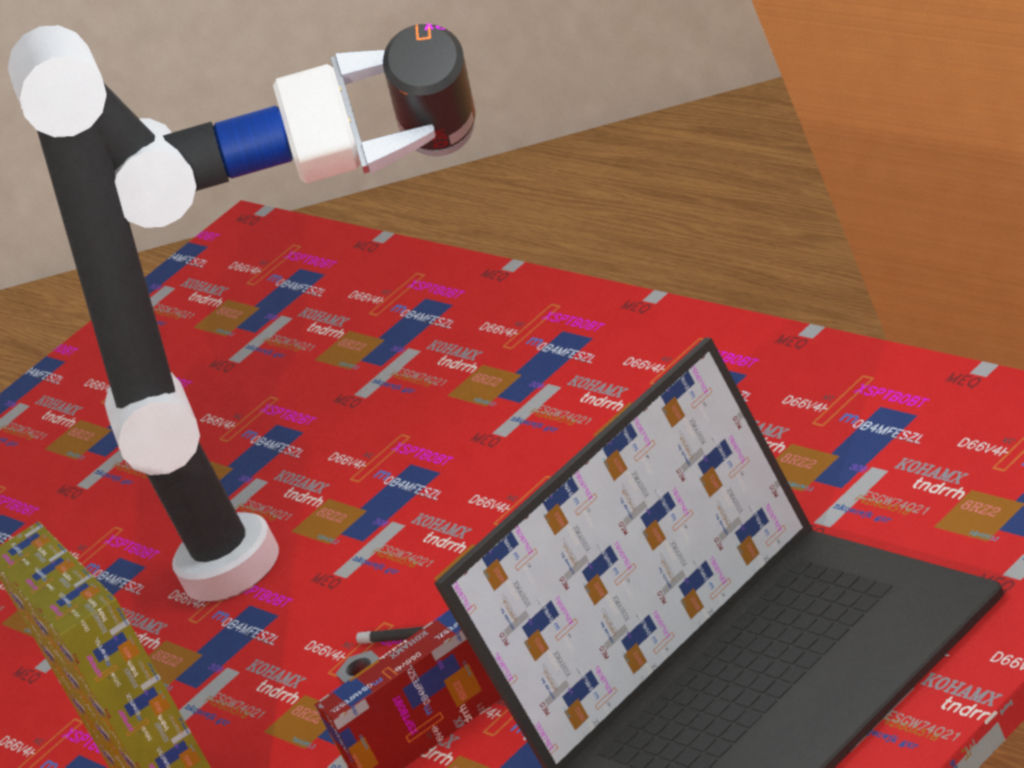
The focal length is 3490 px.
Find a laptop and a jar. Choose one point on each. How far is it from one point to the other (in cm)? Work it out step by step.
Laptop: pixel (696, 600), depth ~ 297.2 cm
Jar: pixel (430, 86), depth ~ 315.1 cm
Gap across the image ~ 50.8 cm
Depth gap = 315.1 - 297.2 = 17.9 cm
Distance = sqrt(gap across the image**2 + depth gap**2) = sqrt(50.8**2 + 17.9**2) = 53.9 cm
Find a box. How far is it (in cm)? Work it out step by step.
Position in the image: (408, 698)
Edge pixels: (378, 659), (437, 743)
Apparent size = sqrt((437 - 378)**2 + (743 - 659)**2) = 103 px
Physical size ~ 9.1 cm
Depth = focal length * physical size / apparent size = 3490 * 9.1 / 103 = 308.3 cm
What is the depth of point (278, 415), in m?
3.601
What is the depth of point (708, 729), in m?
2.866
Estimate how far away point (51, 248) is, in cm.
631.2
